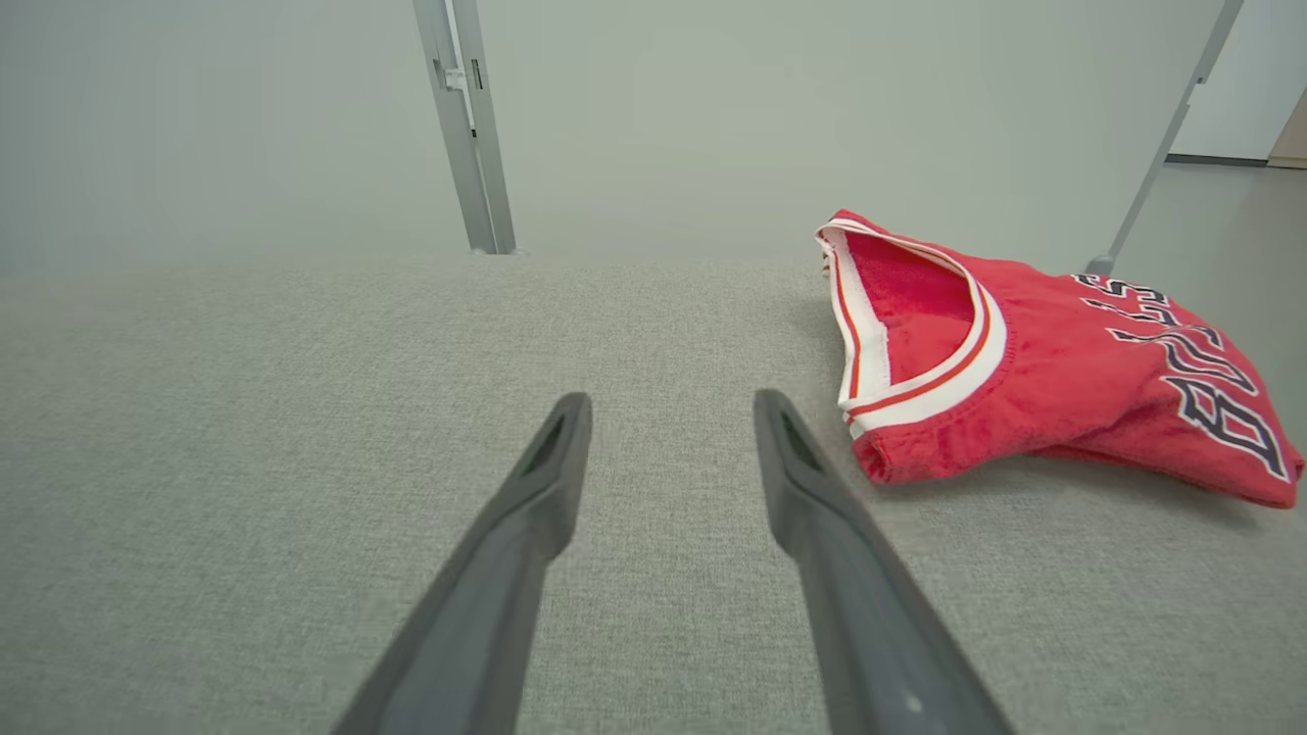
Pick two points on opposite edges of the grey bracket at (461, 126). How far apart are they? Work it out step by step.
True size ≈ 7.7 cm
Endpoints: (441, 130), (493, 120)
Apparent size = sqrt((493 - 441)^2 + (130 - 120)^2) = 53 px
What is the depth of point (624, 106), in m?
0.680
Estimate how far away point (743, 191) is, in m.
0.741
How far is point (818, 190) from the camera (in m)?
0.738
